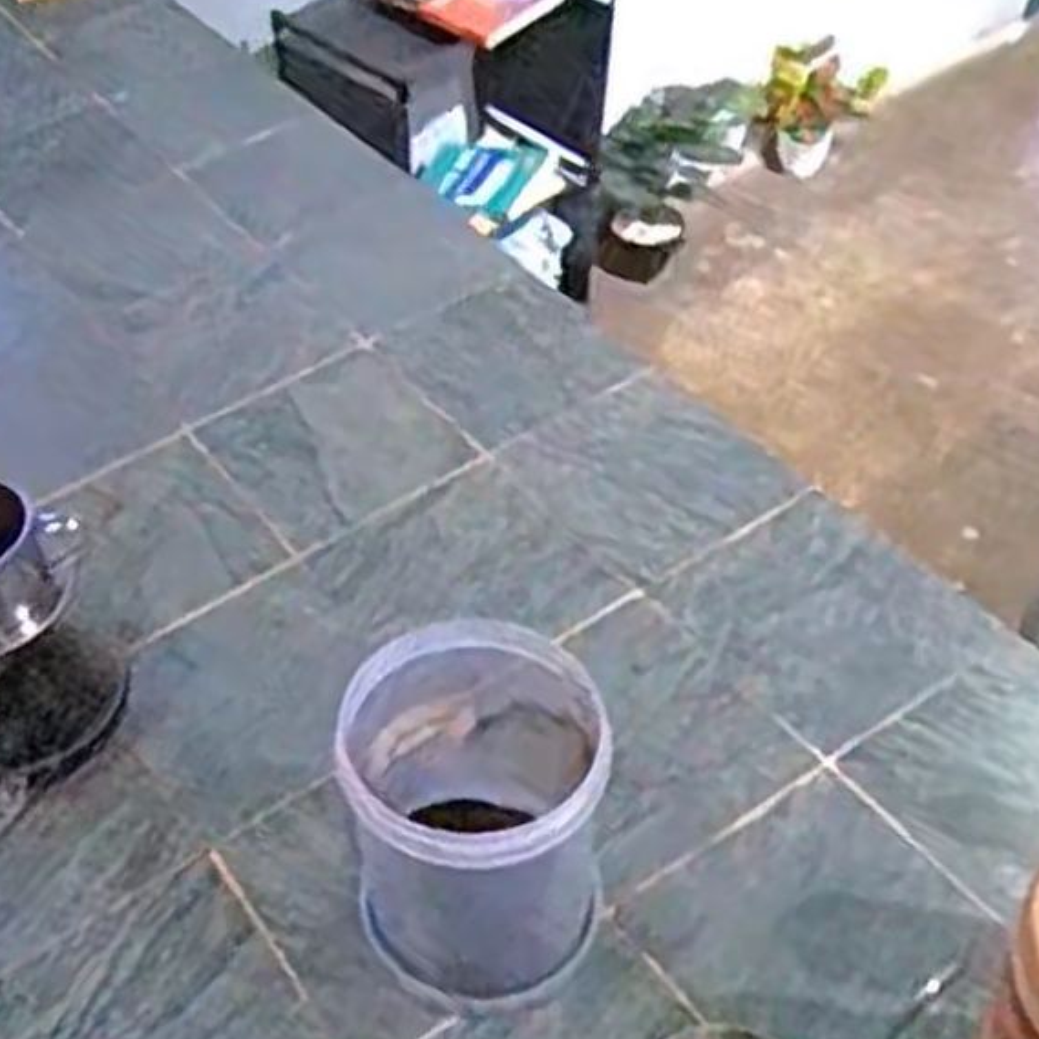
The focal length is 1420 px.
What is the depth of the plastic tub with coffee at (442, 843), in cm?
66.5
